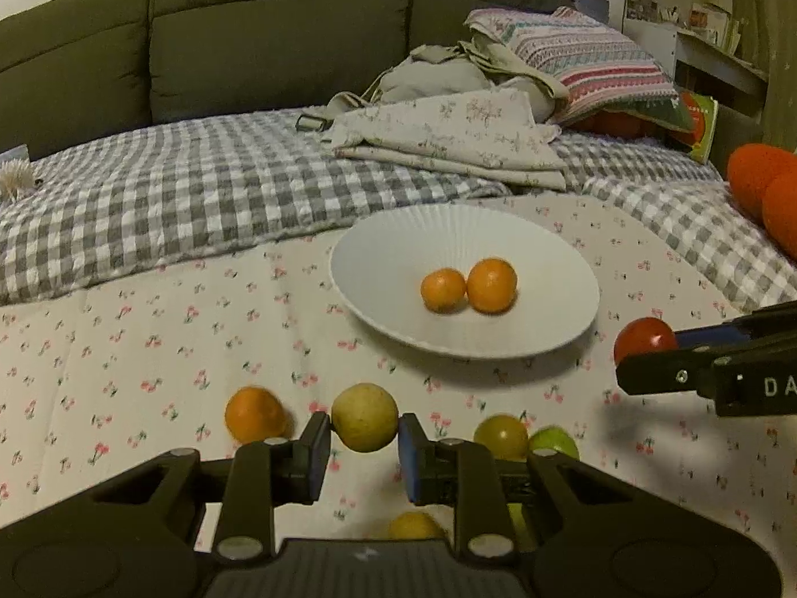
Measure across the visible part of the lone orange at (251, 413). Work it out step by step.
Actual span ≈ 3.5 cm
Opposite edges: (224, 419), (283, 408)
Span in pixels = √((283 - 224)² + (419 - 408)²) = 60 px
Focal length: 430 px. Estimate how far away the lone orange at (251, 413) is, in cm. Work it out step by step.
Distance = focal length × actual span / span in pixels = 430 × 3.5 / 60 = 25.1 cm
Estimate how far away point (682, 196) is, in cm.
40.6
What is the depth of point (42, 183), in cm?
51.4
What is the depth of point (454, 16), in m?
0.827
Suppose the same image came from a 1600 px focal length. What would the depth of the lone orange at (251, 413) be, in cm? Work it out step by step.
Distance = focal length × actual span / span in pixels = 1600 × 3.5 / 60 = 93.3 cm
